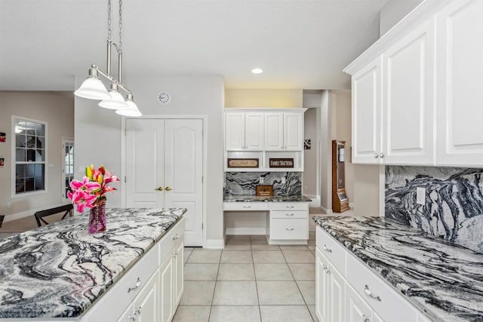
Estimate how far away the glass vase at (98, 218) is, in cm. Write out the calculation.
Edge pixels: (97, 201), (97, 233)
True size ~ 21.4 cm
Size in pixels = 233 - 201 = 32 px
Focal length ~ 250 px
Depth = focal length * true size / size in pixels = 250 * 21.4 / 32 = 167.2 cm
